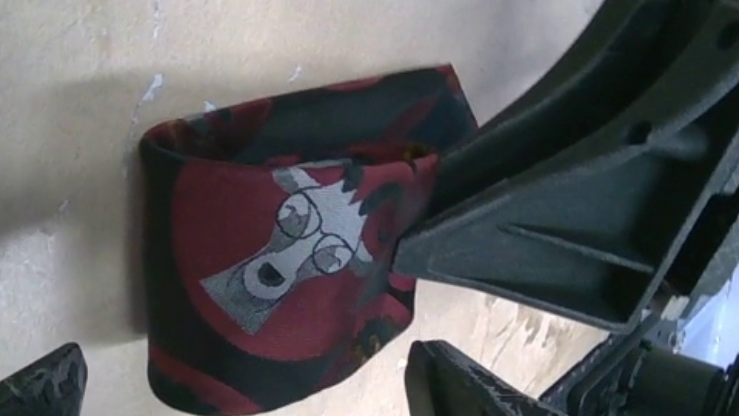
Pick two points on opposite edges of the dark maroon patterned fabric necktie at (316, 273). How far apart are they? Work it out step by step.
True size ≈ 9.4 cm
Opposite edges: (284, 96), (336, 382)
Size in pixels = √((336 - 284)² + (382 - 96)²) = 291 px
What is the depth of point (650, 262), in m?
0.20
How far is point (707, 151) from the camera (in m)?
0.18
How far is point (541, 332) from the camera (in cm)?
41.9
